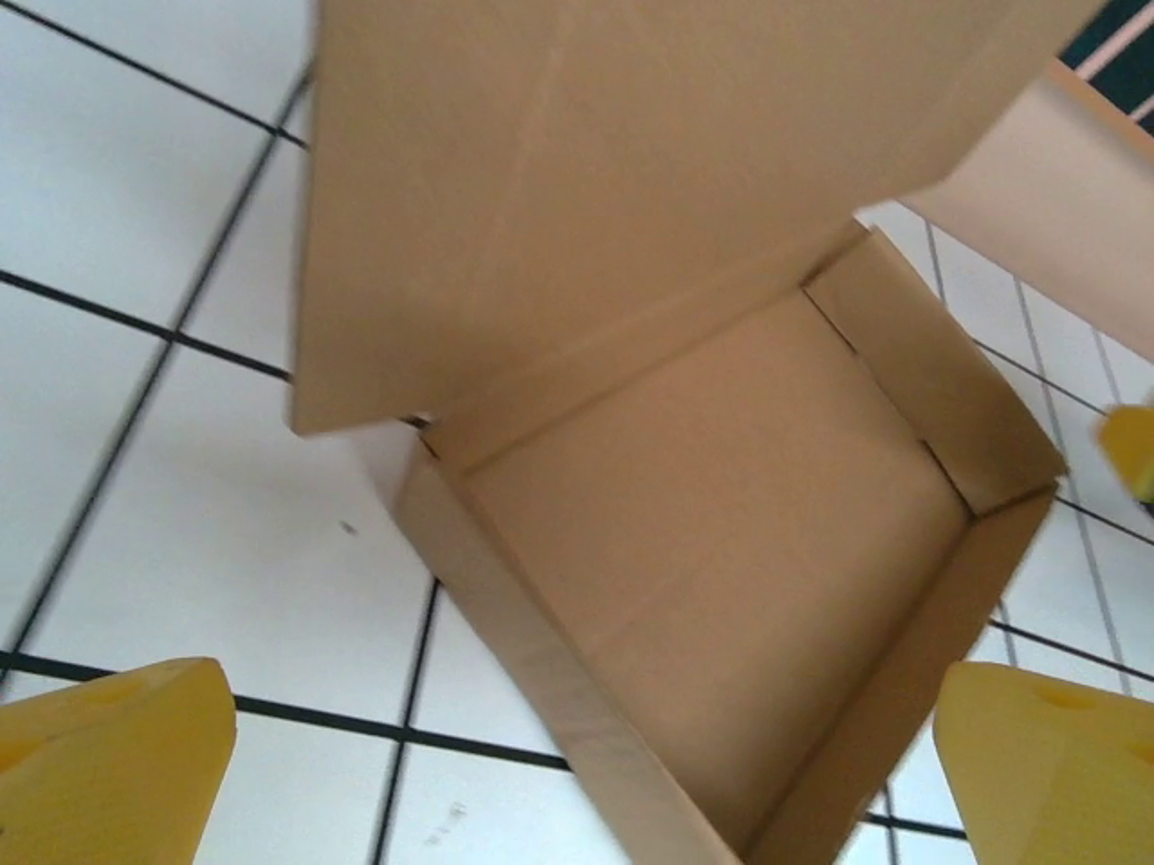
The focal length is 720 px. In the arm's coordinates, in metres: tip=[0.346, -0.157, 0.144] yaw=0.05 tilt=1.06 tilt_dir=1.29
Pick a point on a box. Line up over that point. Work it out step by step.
Box: pixel (727, 491)
Spot straight below the gripper: (339, 764)
Offset right in the picture: about 0.147 m
Offset up in the picture: about 0.115 m
Picture right, in the arm's axes = (cos(yaw), sin(yaw)) = (cos(0.05), sin(0.05)) = (0.999, 0.050)
Picture up, in the arm's axes = (-sin(yaw), cos(yaw)) = (-0.050, 0.999)
Move = offset right * picture right + offset up * picture up = 0.147 * (0.999, 0.050) + 0.115 * (-0.050, 0.999) = (0.141, 0.122) m
Goal = tip + move = (0.346, -0.157) + (0.141, 0.122) = (0.487, -0.035) m
Length of the move = sqrt(0.141^2 + 0.122^2) = 0.186 m
Already lined up (within 0.02 m)? 0.186 >= 0.02, so no
